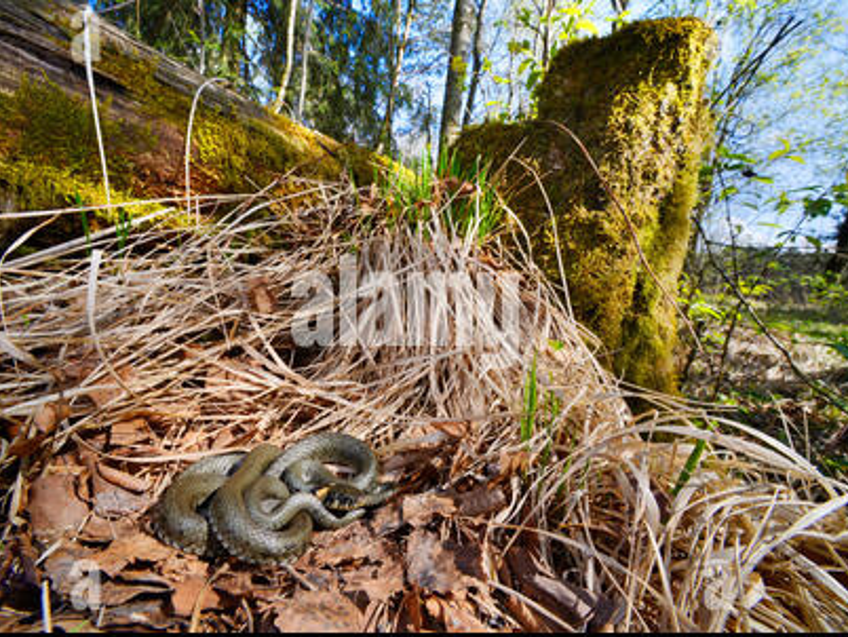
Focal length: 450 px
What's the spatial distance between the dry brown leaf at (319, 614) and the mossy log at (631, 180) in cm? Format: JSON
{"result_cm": 71.4}
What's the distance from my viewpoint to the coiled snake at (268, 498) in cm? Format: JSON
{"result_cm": 48.5}
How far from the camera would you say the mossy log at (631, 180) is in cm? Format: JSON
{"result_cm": 70.3}
